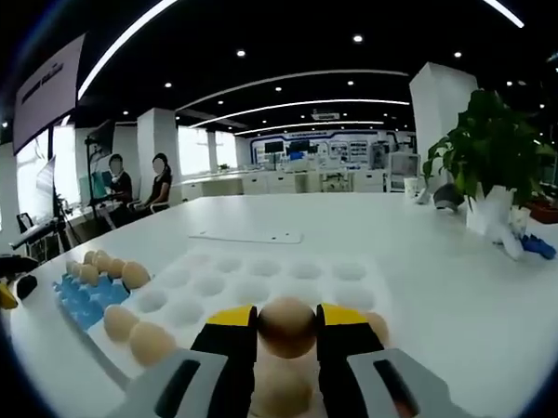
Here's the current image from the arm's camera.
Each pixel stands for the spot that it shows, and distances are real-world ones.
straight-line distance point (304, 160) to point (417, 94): 262 cm.
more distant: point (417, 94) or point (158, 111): Point (158, 111).
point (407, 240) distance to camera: 35 cm.
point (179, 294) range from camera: 19 cm.
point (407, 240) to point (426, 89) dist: 351 cm.
